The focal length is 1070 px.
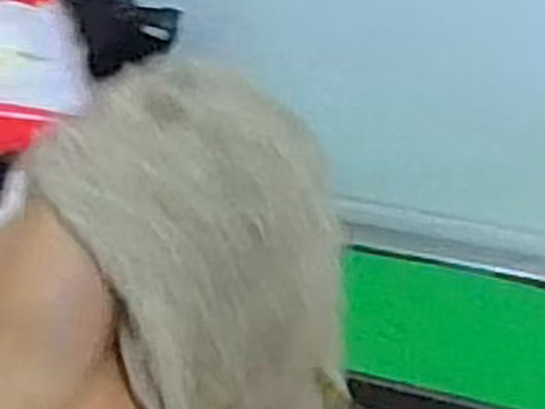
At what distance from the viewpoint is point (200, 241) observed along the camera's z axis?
1.216ft

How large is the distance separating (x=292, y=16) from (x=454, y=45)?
128 mm

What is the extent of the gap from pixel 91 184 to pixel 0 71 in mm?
350

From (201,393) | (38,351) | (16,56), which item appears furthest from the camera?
(16,56)

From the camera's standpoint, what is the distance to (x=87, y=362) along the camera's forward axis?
333mm

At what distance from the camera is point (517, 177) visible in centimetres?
85.2

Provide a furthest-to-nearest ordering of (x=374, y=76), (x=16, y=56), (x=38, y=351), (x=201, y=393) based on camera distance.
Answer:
(x=374, y=76)
(x=16, y=56)
(x=201, y=393)
(x=38, y=351)

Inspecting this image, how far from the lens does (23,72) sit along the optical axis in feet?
2.176

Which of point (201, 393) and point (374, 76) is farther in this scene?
point (374, 76)

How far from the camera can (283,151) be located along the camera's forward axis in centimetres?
39.4

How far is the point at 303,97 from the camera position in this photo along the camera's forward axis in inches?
32.58

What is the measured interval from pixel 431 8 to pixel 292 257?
46.9cm

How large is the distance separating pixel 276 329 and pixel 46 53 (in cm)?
34.7

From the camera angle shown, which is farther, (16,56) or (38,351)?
(16,56)

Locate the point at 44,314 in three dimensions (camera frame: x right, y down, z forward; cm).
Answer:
(-6.9, 3.3, 32.2)

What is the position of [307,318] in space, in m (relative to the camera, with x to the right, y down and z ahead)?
(0.013, 0.043, 0.404)

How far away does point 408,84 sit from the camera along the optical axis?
837mm

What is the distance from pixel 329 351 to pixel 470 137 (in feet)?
1.447

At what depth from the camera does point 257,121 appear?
1.289 feet

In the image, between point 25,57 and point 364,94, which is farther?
point 364,94

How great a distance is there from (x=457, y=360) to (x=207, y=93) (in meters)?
0.395

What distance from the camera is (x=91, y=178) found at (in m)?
0.337

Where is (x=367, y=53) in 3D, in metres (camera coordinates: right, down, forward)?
(0.073, -0.117, 0.826)
